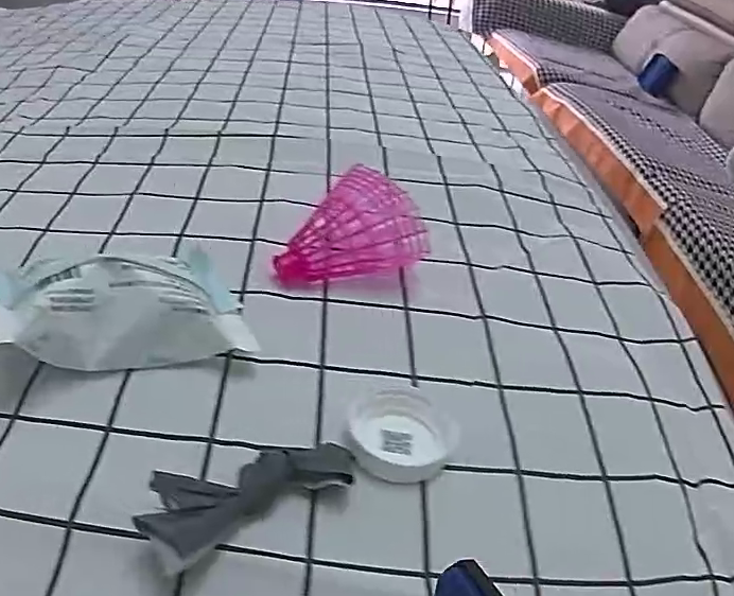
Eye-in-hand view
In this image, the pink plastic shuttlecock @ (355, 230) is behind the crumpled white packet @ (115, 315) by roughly 6.5cm.
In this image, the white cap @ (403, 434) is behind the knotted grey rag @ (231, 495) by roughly 5.2cm.
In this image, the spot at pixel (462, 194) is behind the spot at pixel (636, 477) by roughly 17.9cm.
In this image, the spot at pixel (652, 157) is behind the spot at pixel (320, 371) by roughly 123.1cm.
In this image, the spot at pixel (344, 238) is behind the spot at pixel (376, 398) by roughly 5.5cm.
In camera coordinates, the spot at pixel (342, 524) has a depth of 20.5cm.
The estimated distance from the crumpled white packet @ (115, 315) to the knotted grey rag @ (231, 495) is 9.3cm.
